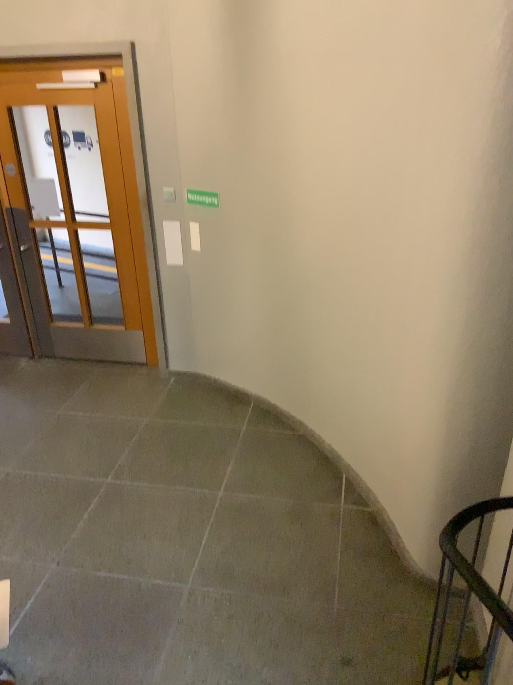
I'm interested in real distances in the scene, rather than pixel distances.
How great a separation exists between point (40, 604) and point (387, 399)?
198 cm

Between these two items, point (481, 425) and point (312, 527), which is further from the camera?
point (312, 527)

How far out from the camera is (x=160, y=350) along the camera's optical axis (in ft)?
15.4

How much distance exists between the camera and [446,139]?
212 cm

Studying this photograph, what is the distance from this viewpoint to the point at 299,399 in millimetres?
3889

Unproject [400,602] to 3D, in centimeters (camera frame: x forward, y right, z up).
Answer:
(268, 69, -126)

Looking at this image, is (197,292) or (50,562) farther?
(197,292)

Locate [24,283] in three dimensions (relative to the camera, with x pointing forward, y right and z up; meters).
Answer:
(4.73, -1.93, 0.43)

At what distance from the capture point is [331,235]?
10.3ft

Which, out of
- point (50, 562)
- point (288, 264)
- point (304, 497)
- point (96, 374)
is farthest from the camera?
point (96, 374)

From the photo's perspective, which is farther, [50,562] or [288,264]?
[288,264]

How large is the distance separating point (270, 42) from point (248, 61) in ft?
0.71

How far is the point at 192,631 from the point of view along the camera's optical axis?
2.58m

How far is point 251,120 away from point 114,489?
2404 millimetres

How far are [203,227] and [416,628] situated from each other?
2.81m

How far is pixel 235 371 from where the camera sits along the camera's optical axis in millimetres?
4367

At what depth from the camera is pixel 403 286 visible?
261 centimetres

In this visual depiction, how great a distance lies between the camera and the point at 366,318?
118 inches

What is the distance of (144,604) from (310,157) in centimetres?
246

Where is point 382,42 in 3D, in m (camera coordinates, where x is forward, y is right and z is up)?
(2.44, 0.55, 1.26)

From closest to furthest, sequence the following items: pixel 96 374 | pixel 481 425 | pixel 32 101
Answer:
pixel 481 425, pixel 32 101, pixel 96 374

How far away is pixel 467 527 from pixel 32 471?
262 cm

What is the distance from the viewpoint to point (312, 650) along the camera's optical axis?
8.14 feet
